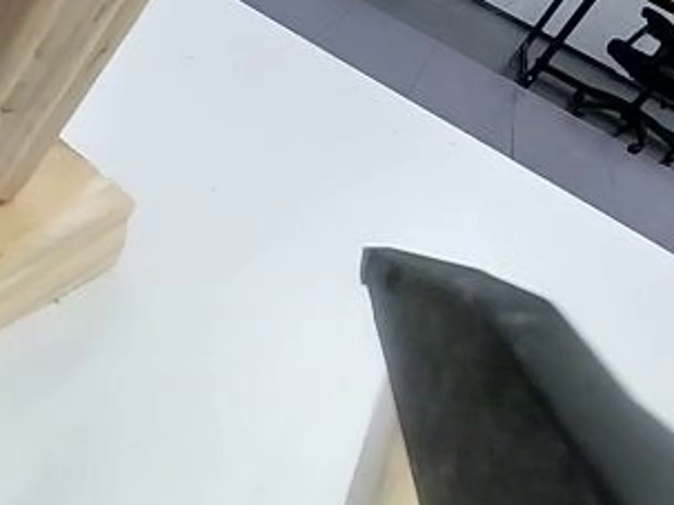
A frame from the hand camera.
Question: What's nearer the camera in this picture, pixel (363, 132) or pixel (532, 319)? Return JSON.
Answer: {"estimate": "pixel (532, 319)"}

Question: Please tell me the depth of pixel (279, 406) as seen from the camera. (Unit: cm) Return JSON.
Answer: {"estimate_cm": 20.0}

Question: Kindly provide the distance between pixel (363, 132) and pixel (279, 406). (Unit: cm) Return JSON.
Answer: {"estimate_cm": 20.5}

